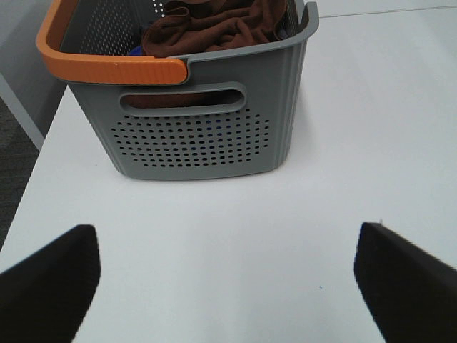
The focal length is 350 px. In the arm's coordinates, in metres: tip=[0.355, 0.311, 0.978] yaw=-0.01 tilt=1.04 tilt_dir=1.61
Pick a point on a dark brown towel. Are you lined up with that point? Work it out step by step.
Dark brown towel: pixel (215, 27)
Going straight down, the gripper lands: below the image
Offset right in the image: about -0.024 m
Offset up in the image: about 0.361 m
Image right, in the arm's axes = (cos(yaw), sin(yaw)) = (cos(-0.01), sin(-0.01)) = (1.000, -0.010)
Image up, in the arm's axes = (-sin(yaw), cos(yaw)) = (0.010, 1.000)
Move = offset right * image right + offset up * image up = -0.024 * (1.000, -0.010) + 0.361 * (0.010, 1.000) = (-0.020, 0.361) m
Target = tip + move = (0.355, 0.311) + (-0.020, 0.361) = (0.335, 0.672) m
Length of the move = sqrt((-0.020)^2 + 0.361^2) = 0.362 m
Lined up (within 0.02 m)? 0.362 >= 0.02, so no
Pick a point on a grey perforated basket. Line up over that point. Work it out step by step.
Grey perforated basket: pixel (208, 139)
Going straight down, the gripper lands: below the image
Offset right in the image: about -0.031 m
Offset up in the image: about 0.204 m
Image right, in the arm's axes = (cos(yaw), sin(yaw)) = (cos(-0.01), sin(-0.01)) = (1.000, -0.010)
Image up, in the arm's axes = (-sin(yaw), cos(yaw)) = (0.010, 1.000)
Move = offset right * image right + offset up * image up = -0.031 * (1.000, -0.010) + 0.204 * (0.010, 1.000) = (-0.029, 0.204) m
Target = tip + move = (0.355, 0.311) + (-0.029, 0.204) = (0.326, 0.515) m
Length of the move = sqrt((-0.029)^2 + 0.204^2) = 0.206 m
Lined up before moving (within 0.02 m)? 0.206 >= 0.02, so no
